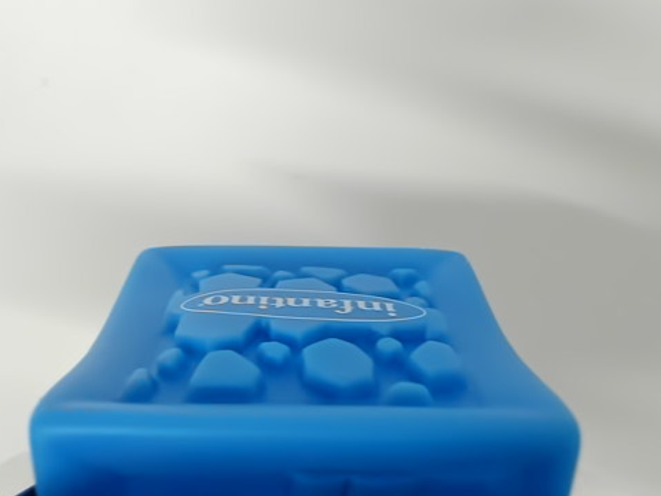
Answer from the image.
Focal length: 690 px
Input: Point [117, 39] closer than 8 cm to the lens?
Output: no
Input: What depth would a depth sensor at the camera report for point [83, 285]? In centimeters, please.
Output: 19.9 cm
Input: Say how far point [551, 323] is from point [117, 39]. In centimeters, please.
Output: 14.4 cm
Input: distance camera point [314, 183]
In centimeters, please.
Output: 19.1 cm
